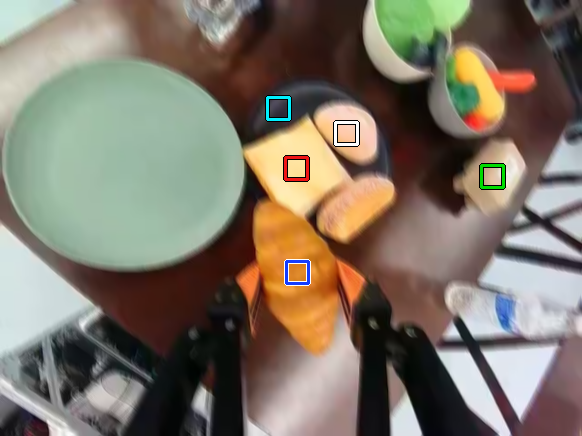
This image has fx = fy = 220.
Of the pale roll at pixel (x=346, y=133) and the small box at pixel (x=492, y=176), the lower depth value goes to the pale roll.
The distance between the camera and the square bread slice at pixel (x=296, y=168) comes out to 0.305 m.
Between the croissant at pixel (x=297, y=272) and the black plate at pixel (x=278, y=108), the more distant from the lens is the black plate.
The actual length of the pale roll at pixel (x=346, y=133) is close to 0.105 m.
